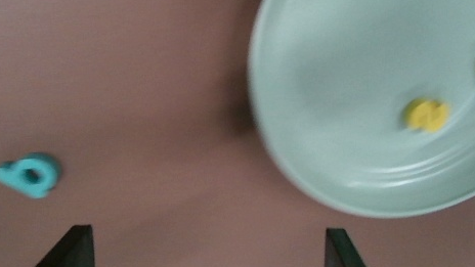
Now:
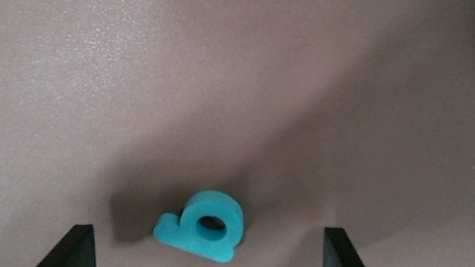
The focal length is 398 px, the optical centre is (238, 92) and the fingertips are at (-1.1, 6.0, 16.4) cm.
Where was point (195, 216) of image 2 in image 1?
[21, 167]
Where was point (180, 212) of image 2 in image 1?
[11, 162]
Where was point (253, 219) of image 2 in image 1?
[66, 172]
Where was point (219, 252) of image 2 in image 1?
[34, 191]
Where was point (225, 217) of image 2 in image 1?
[44, 171]
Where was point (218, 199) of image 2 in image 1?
[41, 160]
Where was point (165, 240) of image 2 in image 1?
out of view
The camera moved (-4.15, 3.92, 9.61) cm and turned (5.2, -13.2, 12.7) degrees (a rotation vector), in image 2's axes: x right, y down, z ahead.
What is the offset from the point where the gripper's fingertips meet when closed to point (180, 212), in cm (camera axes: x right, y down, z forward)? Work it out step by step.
In image 1: (11, 162)
Lens distortion: too large to triangulate
Estimated depth ≈ 15.5 cm
Right of the camera = (x - centre x) × depth / focal length = (180 - 238) × 15.5 / 398 = -2.3 cm
Down from the camera = (y - centre y) × depth / focal length = (212 - 92) × 15.5 / 398 = 4.7 cm
From the fingertips = (right, down, depth) - fingertips = (-2.3, 4.7, 15.5) - (-1.1, 6.0, 16.4) = (-1.2, -1.3, -0.9) cm
Between the fingers? maybe
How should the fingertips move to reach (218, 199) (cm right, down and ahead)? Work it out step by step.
In image 1: (41, 160)
Lens distortion: too large to triangulate
Estimated depth ≈ 14.7 cm
Right of the camera = (x - centre x) × depth / focal length = (218 - 238) × 14.7 / 398 = -0.7 cm
Down from the camera = (y - centre y) × depth / focal length = (199 - 92) × 14.7 / 398 = 4.0 cm
From the fingertips = (right, down, depth) - fingertips = (-0.7, 4.0, 14.7) - (-1.1, 6.0, 16.4) = (0.4, -2.0, -1.7) cm
Between the fingers? no
